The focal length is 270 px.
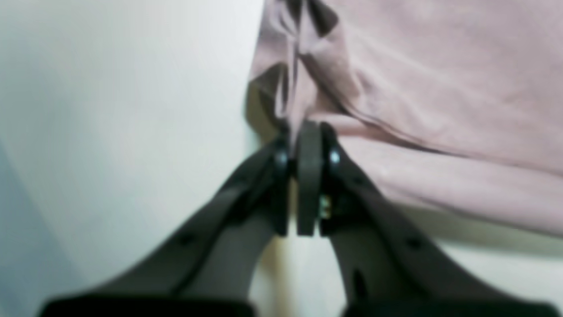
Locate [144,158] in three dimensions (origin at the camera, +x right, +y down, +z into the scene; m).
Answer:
(-0.086, 0.000, 0.179)

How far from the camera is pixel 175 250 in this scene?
0.062 m

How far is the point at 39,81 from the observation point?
0.170m

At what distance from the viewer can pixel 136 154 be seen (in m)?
0.178

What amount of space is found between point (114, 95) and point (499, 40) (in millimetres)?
246

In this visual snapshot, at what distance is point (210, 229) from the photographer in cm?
6.8

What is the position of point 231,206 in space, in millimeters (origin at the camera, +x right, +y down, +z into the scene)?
(-14, 13, 76)

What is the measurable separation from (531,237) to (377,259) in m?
0.214

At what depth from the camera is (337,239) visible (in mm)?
95

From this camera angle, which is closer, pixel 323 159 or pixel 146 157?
pixel 323 159

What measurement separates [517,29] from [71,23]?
27.8cm

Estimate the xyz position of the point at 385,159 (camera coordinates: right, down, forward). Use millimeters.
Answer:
(61, 0, 156)

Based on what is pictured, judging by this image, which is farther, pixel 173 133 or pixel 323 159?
pixel 173 133

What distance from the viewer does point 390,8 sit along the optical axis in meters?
0.159

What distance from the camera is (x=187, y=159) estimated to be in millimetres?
180

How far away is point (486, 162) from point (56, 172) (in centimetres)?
27.2

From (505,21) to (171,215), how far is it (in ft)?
0.821

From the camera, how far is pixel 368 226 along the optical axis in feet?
0.231

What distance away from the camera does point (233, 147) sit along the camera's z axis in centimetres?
18.0

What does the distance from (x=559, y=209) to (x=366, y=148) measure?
0.139m

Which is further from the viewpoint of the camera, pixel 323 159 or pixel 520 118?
pixel 520 118
